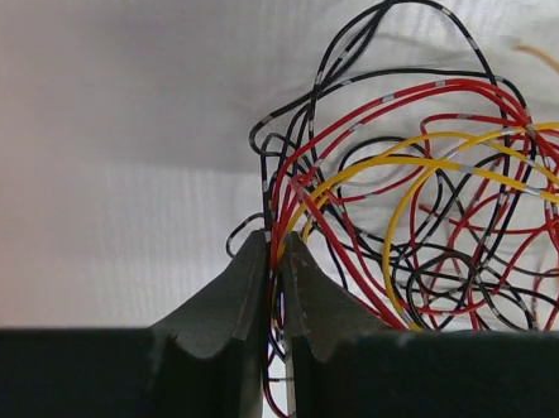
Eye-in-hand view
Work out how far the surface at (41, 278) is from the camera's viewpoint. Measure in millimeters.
about 193 millimeters
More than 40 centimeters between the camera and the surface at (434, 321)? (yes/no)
no
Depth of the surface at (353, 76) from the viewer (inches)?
about 6.0 inches
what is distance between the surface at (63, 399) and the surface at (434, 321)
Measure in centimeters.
about 18.6 centimeters
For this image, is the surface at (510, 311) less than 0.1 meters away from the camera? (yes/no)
no
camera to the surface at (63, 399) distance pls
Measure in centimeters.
about 3.0 centimeters
